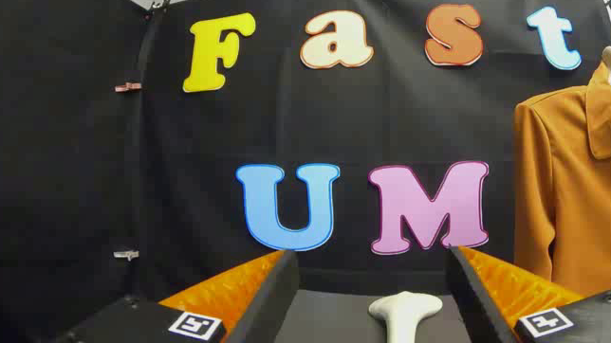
the spot at (336, 307) depth value: 530 mm
farther target (the spot at (414, 312), the spot at (241, 186)): the spot at (241, 186)
less depth (the spot at (488, 227) vs the spot at (129, 62)): the spot at (488, 227)
